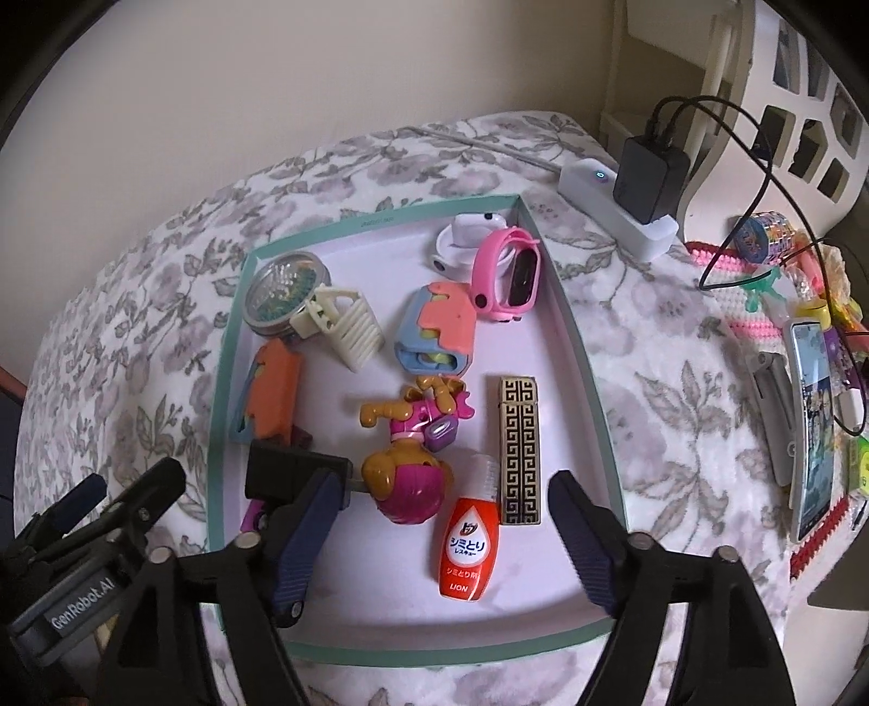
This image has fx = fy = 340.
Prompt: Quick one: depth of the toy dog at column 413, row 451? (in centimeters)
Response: Roughly 15.6 cm.

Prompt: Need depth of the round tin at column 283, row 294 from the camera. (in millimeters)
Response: Around 217 mm.

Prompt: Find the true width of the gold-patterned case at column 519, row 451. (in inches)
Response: 0.8 in, roughly.

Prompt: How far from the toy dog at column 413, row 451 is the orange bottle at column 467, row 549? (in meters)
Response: Around 0.054 m, point to point.

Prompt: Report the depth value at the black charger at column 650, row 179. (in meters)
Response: Roughly 0.171 m.

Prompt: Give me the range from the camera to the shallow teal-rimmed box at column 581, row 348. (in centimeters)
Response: Roughly 17.4 cm.

